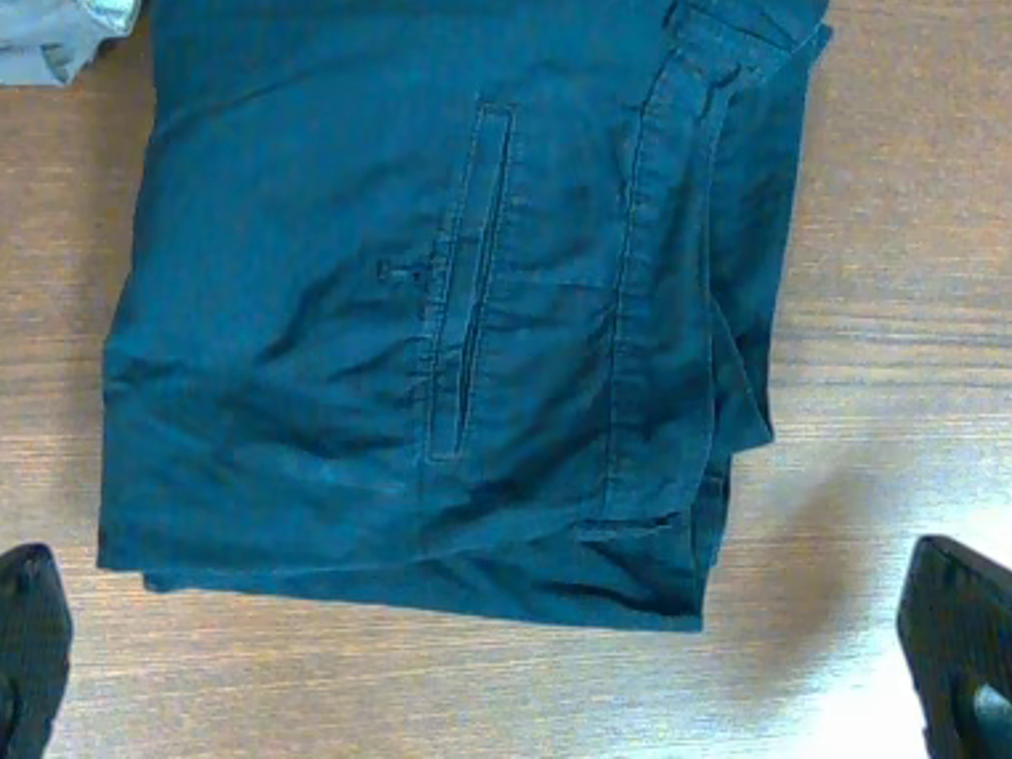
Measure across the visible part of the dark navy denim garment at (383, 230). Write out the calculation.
Physical span ≈ 25.2 cm
Edge pixels: (138, 201), (776, 278)
Span in pixels = √((776 − 138)² + (278 − 201)²) = 643 px
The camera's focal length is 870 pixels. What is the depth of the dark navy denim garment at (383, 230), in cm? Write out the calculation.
Distance from the camera = focal length × physical span / span in pixels = 870 × 25.2 / 643 = 34.1 cm
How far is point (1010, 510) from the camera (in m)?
0.398
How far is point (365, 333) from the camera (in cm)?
32.1
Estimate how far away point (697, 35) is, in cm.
31.8
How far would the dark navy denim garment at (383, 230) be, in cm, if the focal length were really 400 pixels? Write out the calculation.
Distance from the camera = focal length × physical span / span in pixels = 400 × 25.2 / 643 = 15.7 cm
